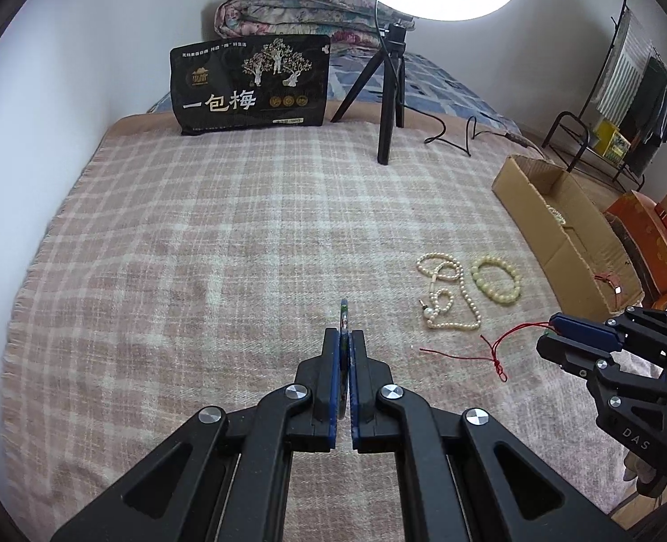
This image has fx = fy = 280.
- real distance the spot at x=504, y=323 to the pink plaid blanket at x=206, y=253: 11.2 inches
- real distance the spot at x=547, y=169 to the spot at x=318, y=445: 19.2 inches
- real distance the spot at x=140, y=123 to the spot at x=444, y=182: 20.5 inches
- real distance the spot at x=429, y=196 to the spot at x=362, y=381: 11.1 inches
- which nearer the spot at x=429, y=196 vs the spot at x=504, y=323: the spot at x=504, y=323
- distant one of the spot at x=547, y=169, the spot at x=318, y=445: the spot at x=547, y=169
